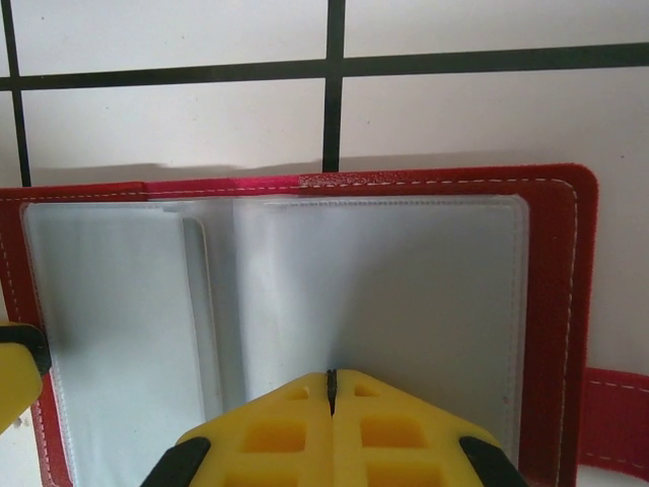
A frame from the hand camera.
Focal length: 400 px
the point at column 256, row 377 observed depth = 0.102 m
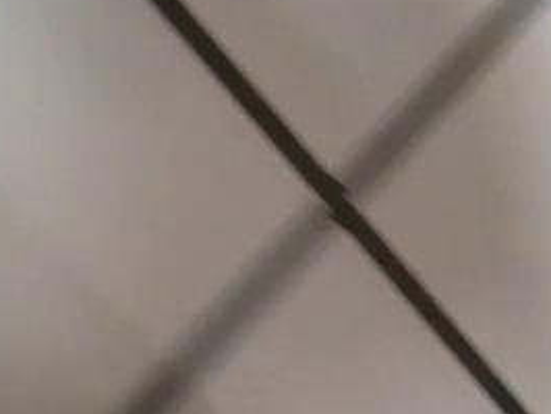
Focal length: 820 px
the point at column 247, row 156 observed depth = 0.118 m
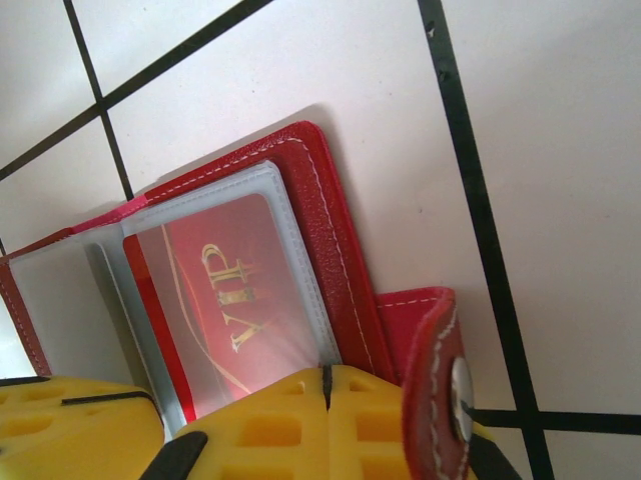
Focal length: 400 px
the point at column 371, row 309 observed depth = 0.088 m
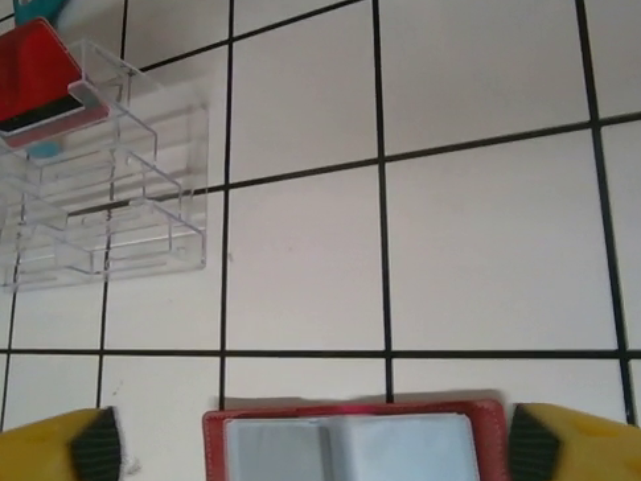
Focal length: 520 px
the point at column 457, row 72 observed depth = 0.267 m
